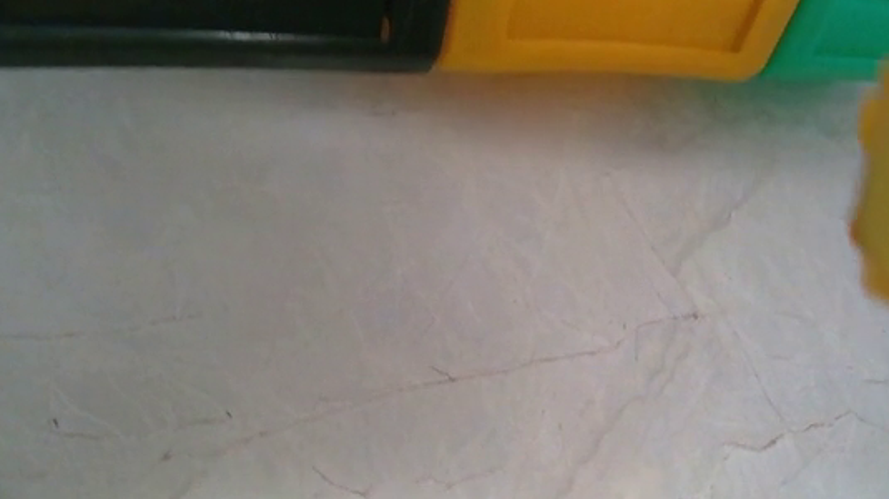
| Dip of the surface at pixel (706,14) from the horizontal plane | 42° |
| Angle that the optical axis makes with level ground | 62° |
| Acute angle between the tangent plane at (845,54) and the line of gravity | 49° |
